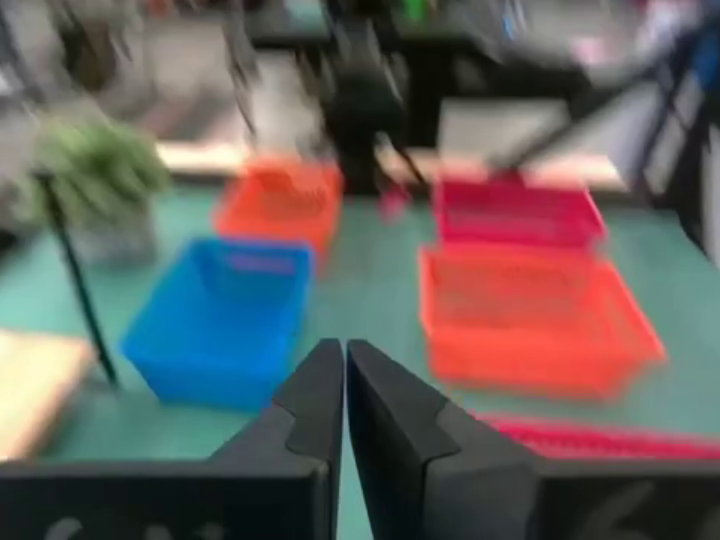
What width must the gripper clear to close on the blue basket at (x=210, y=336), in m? around 0.119 metres
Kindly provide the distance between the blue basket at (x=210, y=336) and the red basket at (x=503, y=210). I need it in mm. around 347 millimetres
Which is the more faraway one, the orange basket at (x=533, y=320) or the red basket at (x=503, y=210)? the red basket
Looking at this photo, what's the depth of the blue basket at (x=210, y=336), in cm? around 41.4 centimetres
